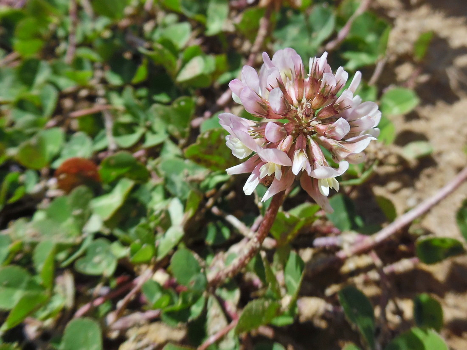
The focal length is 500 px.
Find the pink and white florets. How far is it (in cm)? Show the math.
Pixel: (297, 125)
Endpoints: (223, 126), (377, 124)
Span in the image = sqrt((377 - 223)**2 + (126 - 124)**2) = 154 px
Actual span ~ 2.1 cm
Distance from the camera = focal length * actual span / span in the image = 500 * 2.1 / 154 = 6.8 cm
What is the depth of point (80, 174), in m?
0.102
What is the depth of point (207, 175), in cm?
9.5
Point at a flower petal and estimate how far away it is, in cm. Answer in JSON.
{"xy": [330, 171], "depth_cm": 6.2}
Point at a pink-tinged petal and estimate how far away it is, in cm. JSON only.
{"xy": [345, 145], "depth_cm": 6.7}
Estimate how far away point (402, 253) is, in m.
0.095
